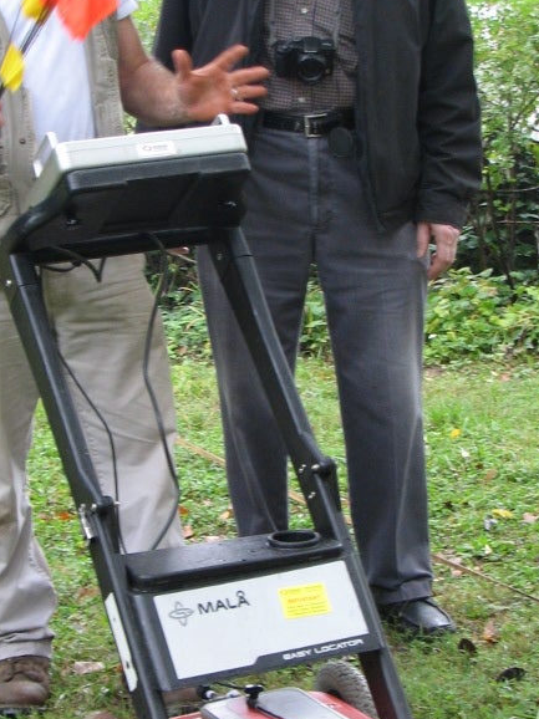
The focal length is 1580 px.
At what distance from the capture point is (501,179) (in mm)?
9061

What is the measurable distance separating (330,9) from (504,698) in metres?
1.76

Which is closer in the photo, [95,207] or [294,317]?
[95,207]

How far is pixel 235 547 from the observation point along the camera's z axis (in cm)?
322

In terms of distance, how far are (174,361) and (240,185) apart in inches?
195

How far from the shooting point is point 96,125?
12.3 ft

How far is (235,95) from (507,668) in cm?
158

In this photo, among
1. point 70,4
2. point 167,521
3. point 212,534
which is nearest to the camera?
point 70,4

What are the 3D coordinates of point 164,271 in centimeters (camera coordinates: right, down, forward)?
(-24, -20, 358)

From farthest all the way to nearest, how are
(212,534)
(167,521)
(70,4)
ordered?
(212,534), (167,521), (70,4)

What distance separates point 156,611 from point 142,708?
18 centimetres

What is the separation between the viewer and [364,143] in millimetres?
4029

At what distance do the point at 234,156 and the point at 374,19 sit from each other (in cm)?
95

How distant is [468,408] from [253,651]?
387cm

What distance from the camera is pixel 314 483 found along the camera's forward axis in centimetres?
327

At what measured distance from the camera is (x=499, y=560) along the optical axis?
4952 millimetres

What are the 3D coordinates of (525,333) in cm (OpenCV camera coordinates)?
(133, -13, 823)

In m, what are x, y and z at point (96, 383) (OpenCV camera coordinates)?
(-0.42, 0.06, 3.81)

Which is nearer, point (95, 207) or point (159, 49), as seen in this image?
point (95, 207)

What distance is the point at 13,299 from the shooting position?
340 cm

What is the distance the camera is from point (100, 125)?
376cm

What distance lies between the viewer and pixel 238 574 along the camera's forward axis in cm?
309

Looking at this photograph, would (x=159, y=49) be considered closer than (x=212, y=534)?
Yes
